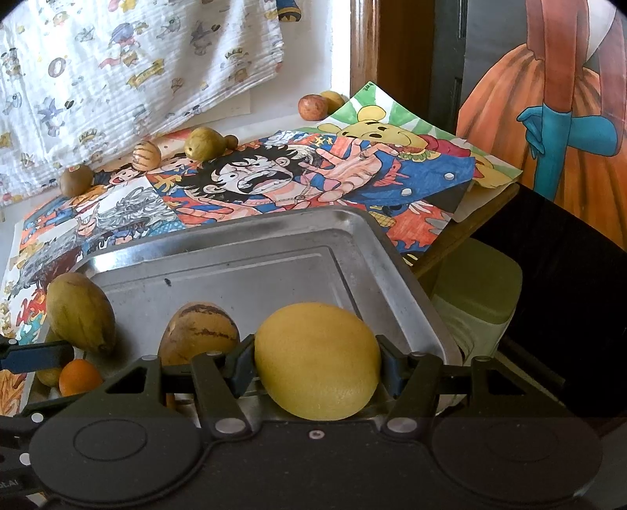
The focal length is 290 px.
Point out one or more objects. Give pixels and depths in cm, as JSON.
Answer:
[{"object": "metal tray", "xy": [372, 255], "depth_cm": 22.8}, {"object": "yellow fruit", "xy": [318, 361], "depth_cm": 10.6}]

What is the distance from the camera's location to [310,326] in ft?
0.375

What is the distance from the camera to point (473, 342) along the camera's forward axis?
57.8 cm

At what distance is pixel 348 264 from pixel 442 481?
0.197 metres

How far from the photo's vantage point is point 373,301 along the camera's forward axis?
199 millimetres

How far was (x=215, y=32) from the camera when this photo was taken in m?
0.389

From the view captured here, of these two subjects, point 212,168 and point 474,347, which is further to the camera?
point 474,347

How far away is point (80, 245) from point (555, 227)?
2.976 feet

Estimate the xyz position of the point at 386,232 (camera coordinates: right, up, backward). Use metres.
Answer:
(0.064, 0.036, -0.265)

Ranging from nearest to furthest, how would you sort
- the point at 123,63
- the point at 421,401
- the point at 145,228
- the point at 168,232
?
the point at 421,401 < the point at 168,232 < the point at 145,228 < the point at 123,63

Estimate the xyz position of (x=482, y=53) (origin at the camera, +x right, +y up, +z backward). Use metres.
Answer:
(0.393, 0.514, -0.466)

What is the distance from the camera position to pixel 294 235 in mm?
261

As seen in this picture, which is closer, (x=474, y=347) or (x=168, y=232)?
(x=168, y=232)

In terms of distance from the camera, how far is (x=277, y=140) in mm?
476

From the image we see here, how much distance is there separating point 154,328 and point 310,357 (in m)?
0.144

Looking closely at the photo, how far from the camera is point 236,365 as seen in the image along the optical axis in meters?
0.098

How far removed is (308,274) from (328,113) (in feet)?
1.644

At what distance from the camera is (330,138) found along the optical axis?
1.360 feet
